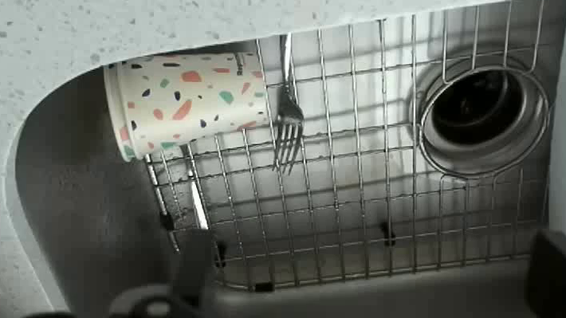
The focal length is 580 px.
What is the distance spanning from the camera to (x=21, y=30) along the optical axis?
10.83 inches

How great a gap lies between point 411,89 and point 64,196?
0.33 meters

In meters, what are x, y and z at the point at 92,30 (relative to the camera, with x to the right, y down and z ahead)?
(-0.091, -0.061, 0.277)

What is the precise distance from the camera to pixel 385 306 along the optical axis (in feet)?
2.08

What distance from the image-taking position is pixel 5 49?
279 mm

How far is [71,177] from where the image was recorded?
0.41 m

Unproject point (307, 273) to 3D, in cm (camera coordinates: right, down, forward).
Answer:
(2.8, 13.4, 67.6)

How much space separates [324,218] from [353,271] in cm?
8.1

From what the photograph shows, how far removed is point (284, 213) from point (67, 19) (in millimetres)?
397

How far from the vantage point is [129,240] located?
0.52m

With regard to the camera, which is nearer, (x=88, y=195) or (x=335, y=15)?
(x=335, y=15)

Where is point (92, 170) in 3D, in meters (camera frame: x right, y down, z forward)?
(-0.146, 0.009, 0.442)

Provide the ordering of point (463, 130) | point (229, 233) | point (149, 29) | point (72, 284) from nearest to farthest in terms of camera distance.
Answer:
point (149, 29) < point (72, 284) < point (463, 130) < point (229, 233)

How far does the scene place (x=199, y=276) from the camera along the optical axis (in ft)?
0.42

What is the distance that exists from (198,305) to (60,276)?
0.960ft

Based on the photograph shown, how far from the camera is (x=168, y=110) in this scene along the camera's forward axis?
0.45 meters

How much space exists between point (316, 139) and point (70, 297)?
28.6 cm

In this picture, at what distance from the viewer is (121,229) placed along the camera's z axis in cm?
49.8

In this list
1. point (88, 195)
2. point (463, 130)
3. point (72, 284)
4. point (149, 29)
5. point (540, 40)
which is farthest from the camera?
point (463, 130)

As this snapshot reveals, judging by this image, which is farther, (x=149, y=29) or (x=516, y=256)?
(x=516, y=256)

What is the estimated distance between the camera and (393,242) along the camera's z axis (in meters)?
0.65

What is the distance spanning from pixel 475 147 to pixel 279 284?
0.27 m

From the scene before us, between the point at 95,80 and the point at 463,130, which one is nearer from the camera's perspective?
the point at 95,80
